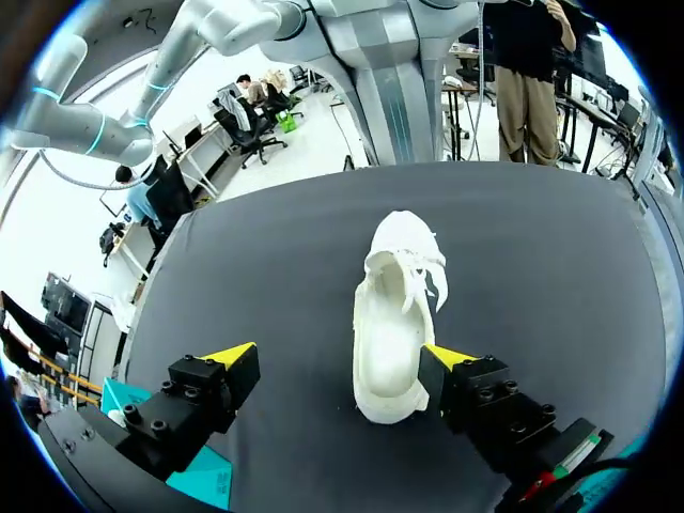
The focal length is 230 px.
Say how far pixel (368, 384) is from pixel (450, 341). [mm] 136 millimeters
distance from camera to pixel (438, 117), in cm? 63.9 centimeters
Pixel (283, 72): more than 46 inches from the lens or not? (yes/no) Yes
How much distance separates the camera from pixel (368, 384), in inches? 7.3 inches
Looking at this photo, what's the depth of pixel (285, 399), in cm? 27.9 centimeters
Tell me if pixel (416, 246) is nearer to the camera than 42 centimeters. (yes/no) Yes
